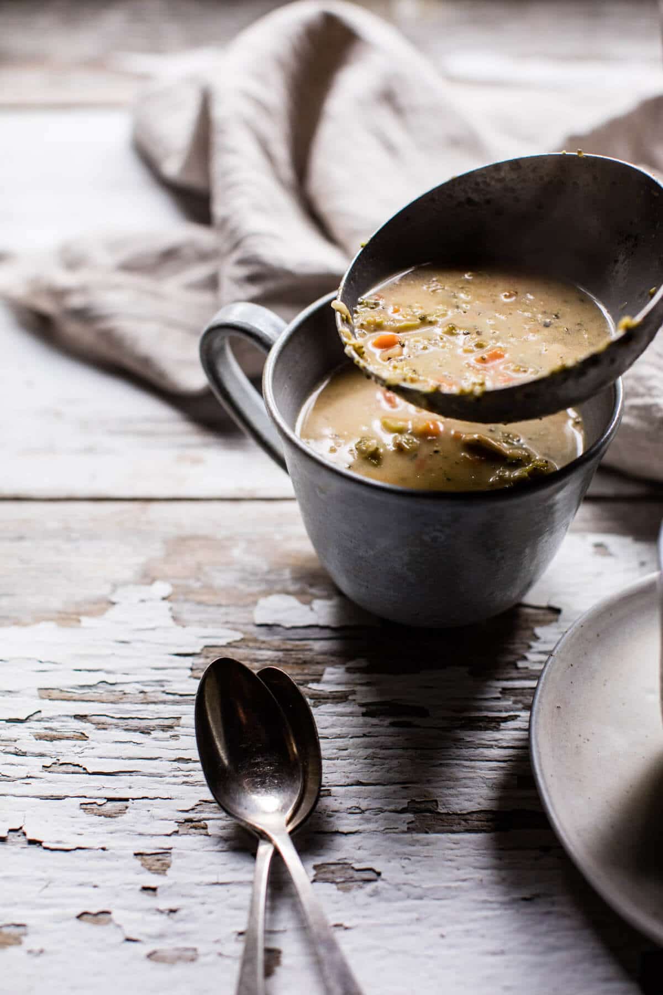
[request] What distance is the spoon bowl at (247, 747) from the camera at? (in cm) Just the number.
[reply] 39.1
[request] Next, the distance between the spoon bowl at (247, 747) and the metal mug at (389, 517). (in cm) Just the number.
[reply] 7.7
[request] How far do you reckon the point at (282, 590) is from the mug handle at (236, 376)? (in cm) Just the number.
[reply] 7.1
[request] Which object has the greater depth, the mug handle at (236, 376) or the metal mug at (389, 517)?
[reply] mug handle
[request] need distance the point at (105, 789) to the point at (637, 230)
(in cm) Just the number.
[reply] 22.1
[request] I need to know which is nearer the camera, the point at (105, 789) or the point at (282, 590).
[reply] point at (105, 789)
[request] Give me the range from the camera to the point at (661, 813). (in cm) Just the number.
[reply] 36.9
